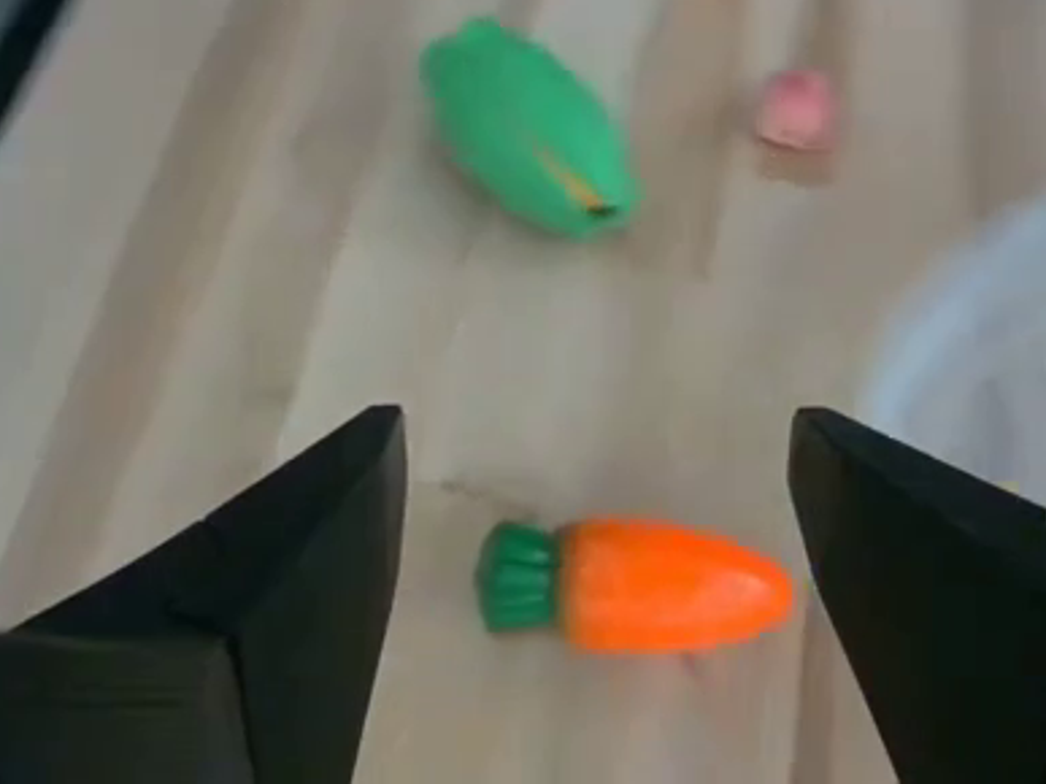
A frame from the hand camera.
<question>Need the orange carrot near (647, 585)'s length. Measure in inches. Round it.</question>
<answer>Around 4 in long.</answer>
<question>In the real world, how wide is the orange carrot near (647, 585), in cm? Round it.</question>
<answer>Maybe 4 cm.</answer>
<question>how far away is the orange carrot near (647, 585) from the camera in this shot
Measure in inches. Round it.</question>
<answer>Looks like 10 in.</answer>
